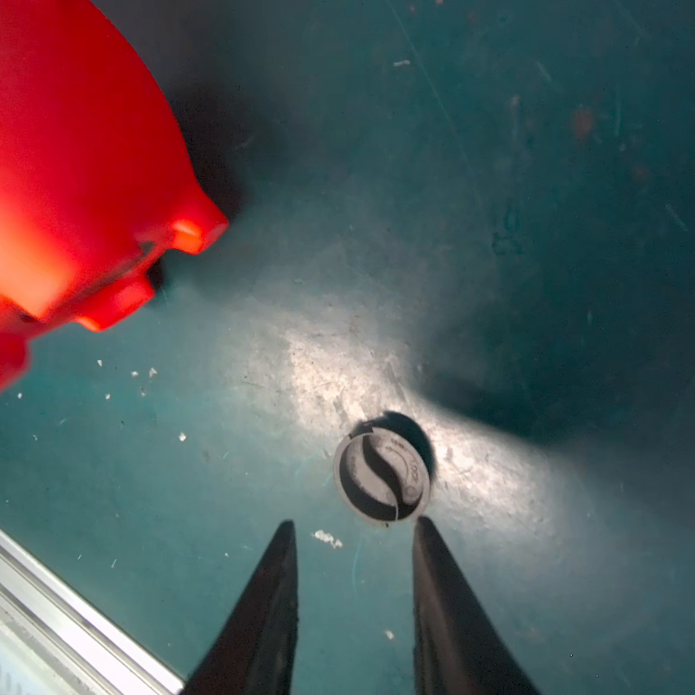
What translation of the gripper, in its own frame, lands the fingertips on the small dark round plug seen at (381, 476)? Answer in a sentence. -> Measured from the fingertips in gripper coordinates, the small dark round plug seen at (381, 476) lies 0.013 m to the right, 0.024 m down and 0.045 m forward.
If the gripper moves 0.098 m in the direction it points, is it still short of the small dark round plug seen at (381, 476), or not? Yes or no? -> no
